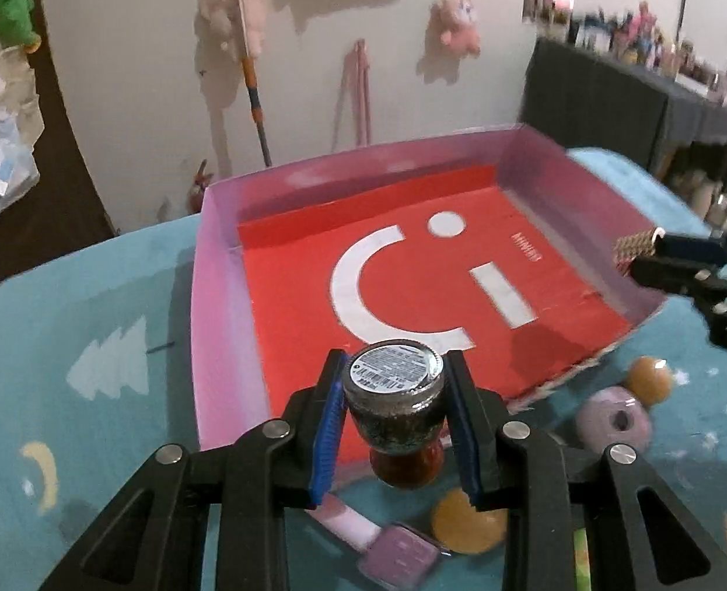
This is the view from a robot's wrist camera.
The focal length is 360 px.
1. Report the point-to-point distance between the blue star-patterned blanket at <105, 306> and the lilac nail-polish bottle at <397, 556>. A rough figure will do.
About 31 centimeters
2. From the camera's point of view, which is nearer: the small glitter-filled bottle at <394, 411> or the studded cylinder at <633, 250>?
The small glitter-filled bottle
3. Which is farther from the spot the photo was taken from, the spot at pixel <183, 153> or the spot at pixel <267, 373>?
The spot at pixel <183, 153>
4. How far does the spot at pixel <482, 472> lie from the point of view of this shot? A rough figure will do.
About 7 centimeters
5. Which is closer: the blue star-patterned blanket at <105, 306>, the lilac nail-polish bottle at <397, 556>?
The lilac nail-polish bottle
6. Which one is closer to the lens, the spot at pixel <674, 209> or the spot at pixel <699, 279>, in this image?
The spot at pixel <699, 279>
